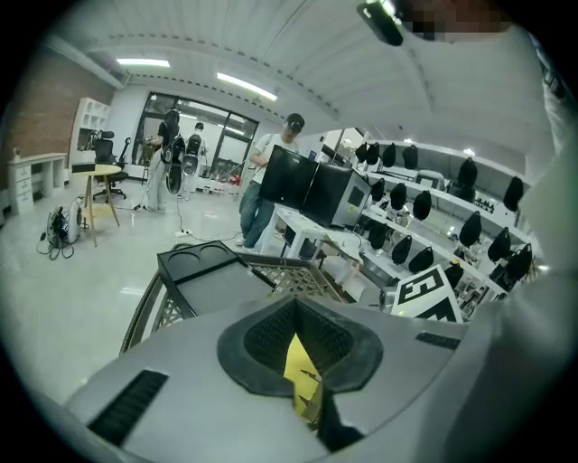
Let me know the depth of pixel 245,108. Answer in meters. No need to be exact. Answer: 3.2
Please tell me whether pixel 385,225 or pixel 277,278 is farther from the camera. Answer: pixel 385,225
Is pixel 262,142 nearer the camera than pixel 242,157 is? Answer: yes
